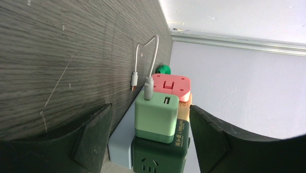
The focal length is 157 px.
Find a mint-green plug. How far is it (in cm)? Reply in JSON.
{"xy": [155, 115], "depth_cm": 14.6}
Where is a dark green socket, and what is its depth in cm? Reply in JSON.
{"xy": [161, 156], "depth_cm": 15.8}
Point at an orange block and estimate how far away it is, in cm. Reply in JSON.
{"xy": [184, 111], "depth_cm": 21.1}
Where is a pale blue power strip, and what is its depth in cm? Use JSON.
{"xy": [120, 151], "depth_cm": 17.0}
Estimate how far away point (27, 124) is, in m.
0.073
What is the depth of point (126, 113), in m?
0.203
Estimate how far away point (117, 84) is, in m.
0.166
